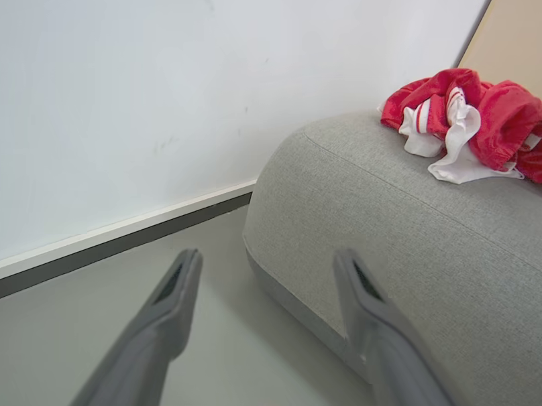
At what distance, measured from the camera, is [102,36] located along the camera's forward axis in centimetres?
42.1

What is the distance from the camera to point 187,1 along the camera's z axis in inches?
19.03

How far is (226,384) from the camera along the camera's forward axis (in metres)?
0.46

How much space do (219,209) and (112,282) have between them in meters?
0.30

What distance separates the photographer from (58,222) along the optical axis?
499 millimetres

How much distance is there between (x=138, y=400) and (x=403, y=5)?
1.08 metres

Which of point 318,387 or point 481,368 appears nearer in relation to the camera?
point 481,368

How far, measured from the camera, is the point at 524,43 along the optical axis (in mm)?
1209

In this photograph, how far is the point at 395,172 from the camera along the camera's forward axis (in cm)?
40.7

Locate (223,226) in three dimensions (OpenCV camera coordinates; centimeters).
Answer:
(-11.2, 5.8, 77.1)

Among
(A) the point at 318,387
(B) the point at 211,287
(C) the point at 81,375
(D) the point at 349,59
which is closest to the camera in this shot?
(C) the point at 81,375

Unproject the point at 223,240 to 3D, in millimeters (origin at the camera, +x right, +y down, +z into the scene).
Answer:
(-107, 85, 734)

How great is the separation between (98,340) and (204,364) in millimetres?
167

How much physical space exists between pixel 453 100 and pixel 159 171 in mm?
472

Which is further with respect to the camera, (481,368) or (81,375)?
(81,375)

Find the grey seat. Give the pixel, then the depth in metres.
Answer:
[467, 257], 0.343 metres

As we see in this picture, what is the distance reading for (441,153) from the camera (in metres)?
0.43

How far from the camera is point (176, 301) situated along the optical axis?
82 mm
